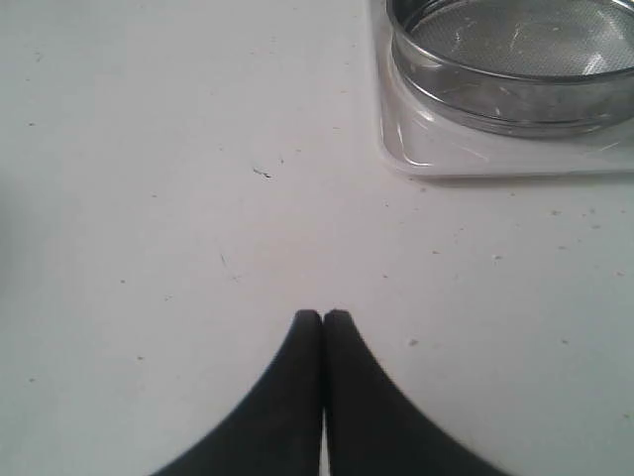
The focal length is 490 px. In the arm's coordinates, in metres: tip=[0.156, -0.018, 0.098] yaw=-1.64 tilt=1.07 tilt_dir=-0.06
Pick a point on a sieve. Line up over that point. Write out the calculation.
Sieve: at (478, 84)
Spot straight below the gripper: (322, 463)
Gap right in the picture ≈ 0.097 m
Gap up in the picture ≈ 0.198 m
Picture right, in the arm's axes = (cos(yaw), sin(yaw)) = (cos(-1.64), sin(-1.64)) = (-0.069, -0.998)
Picture up, in the arm's axes = (-sin(yaw), cos(yaw)) = (0.998, -0.069)
Move = gap right * picture right + gap up * picture up = 0.097 * (-0.069, -0.998) + 0.198 * (0.998, -0.069) = (0.191, -0.110) m
Target = tip + move = (0.156, -0.018) + (0.191, -0.110) = (0.347, -0.128) m
Distance to move = sqrt(0.191^2 + (-0.110)^2) = 0.220 m
Lined up before the move (within 0.02 m)? 0.220 >= 0.02, so no
